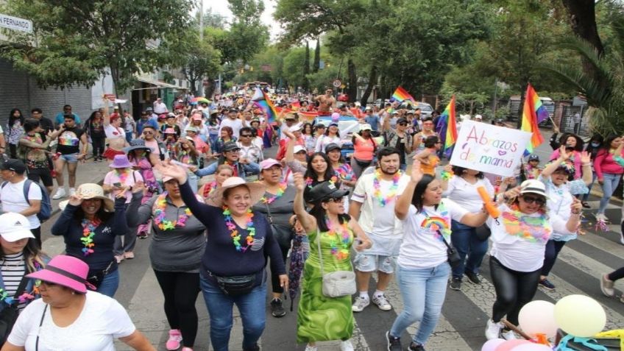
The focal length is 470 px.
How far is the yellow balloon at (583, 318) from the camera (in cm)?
236.5
